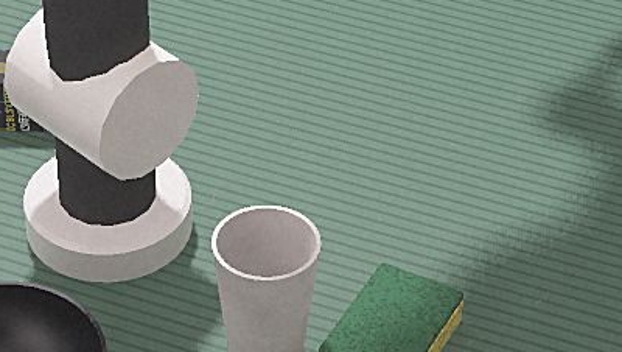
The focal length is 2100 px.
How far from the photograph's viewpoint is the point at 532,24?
173.9 centimetres

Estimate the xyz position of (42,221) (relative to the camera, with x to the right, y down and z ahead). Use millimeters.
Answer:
(-191, 33, 1496)

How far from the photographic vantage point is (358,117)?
164.4 centimetres

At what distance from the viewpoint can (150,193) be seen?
4.929 feet

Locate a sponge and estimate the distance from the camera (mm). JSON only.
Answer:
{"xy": [391, 335], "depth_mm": 1429}

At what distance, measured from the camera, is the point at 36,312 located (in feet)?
4.697

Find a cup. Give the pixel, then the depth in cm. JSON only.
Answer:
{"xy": [265, 304], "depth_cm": 137.2}

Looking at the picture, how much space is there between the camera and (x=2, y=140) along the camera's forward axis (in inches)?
63.60

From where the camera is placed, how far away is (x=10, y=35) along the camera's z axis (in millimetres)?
1716

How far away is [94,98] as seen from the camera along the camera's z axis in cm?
140.0

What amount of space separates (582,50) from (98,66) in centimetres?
48.1

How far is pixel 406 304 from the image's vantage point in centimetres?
145.1

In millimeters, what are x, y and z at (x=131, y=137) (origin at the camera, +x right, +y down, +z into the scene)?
(-122, -26, 1424)
